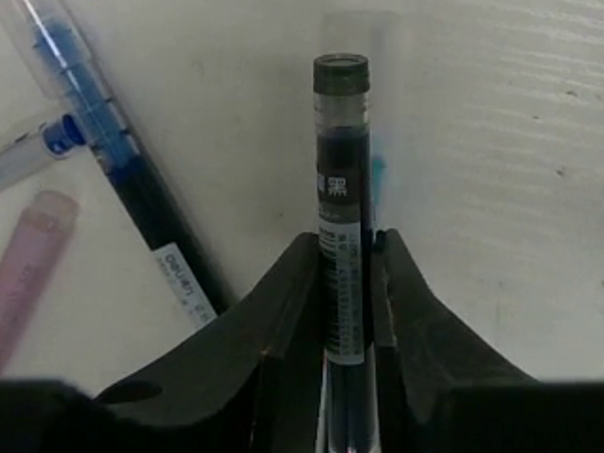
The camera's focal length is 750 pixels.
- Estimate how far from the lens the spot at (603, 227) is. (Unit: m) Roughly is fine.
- 0.16 m
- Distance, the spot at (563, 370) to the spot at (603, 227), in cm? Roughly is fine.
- 4 cm
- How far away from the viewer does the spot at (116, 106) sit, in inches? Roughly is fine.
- 7 in
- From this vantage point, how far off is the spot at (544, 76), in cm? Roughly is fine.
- 15 cm
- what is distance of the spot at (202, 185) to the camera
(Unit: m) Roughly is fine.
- 0.18 m
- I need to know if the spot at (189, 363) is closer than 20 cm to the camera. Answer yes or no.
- yes
